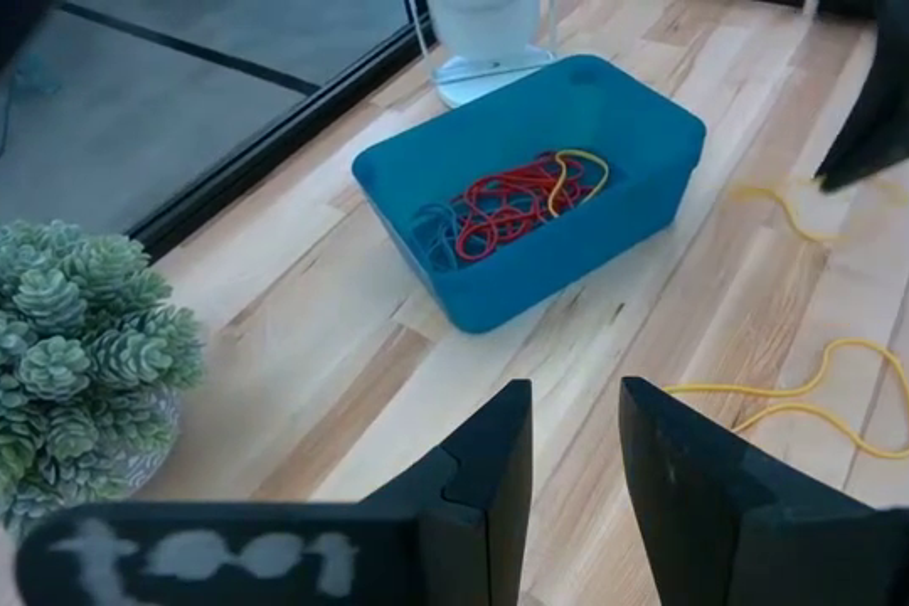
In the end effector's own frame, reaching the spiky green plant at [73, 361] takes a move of 17.8 cm to the left, 3.0 cm down and 8.2 cm forward.
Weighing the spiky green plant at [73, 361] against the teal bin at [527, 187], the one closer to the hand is the spiky green plant.
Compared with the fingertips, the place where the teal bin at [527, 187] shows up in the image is higher.
